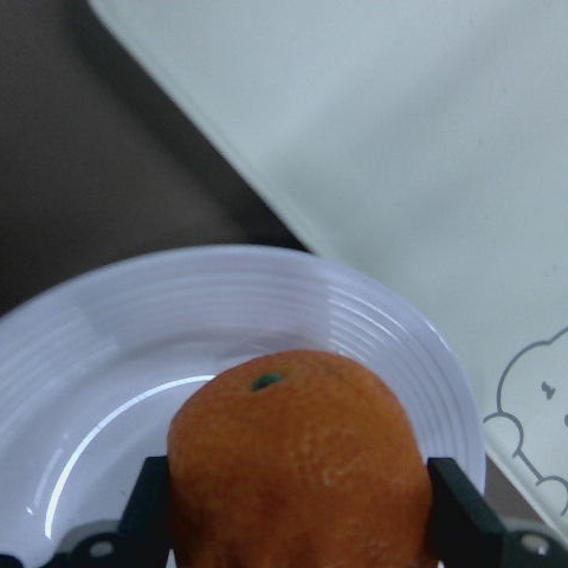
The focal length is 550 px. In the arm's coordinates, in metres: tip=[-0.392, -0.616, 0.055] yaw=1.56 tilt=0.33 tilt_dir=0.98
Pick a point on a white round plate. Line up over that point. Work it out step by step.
White round plate: at (21, 444)
Where the gripper would land: (250, 405)
Gap right in the image ≈ -0.079 m
Gap up in the image ≈ 0.002 m
Image right, in the arm's axes = (cos(yaw), sin(yaw)) = (cos(1.56), sin(1.56)) = (0.011, 1.000)
Image up, in the arm's axes = (-sin(yaw), cos(yaw)) = (-1.000, 0.011)
Move = gap right × image right + gap up × image up = -0.079 × (0.011, 1.000) + 0.002 × (-1.000, 0.011) = (-0.003, -0.079) m
Target = tip + move = (-0.392, -0.616) + (-0.003, -0.079) = (-0.395, -0.695) m
Distance to move = √((-0.003)² + (-0.079)²) = 0.079 m
Lined up before the move (within 0.02 m)? 0.079 ≥ 0.02, so no
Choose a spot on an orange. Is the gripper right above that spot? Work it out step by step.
Orange: at (295, 462)
Where the gripper would land: (250, 405)
Gap right in the image ≈ -0.011 m, ignoring height (the point only appears right of the landing spot because of the viewpoint)
Gap up in the image ≈ 0.028 m, ignoring height (the point only appears below the landing spot because of the viewpoint)
Image right, in the arm's axes = (cos(yaw), sin(yaw)) = (cos(1.56), sin(1.56)) = (0.011, 1.000)
Image up, in the arm's axes = (-sin(yaw), cos(yaw)) = (-1.000, 0.011)
Move = gap right × image right + gap up × image up = -0.011 × (0.011, 1.000) + 0.028 × (-1.000, 0.011) = (-0.028, -0.011) m
Target = tip + move = (-0.392, -0.616) + (-0.028, -0.011) = (-0.420, -0.627) m
Distance to move = √((-0.028)² + (-0.011)²) = 0.030 m
Lined up (within 0.02 m)? 0.030 ≥ 0.02, so no
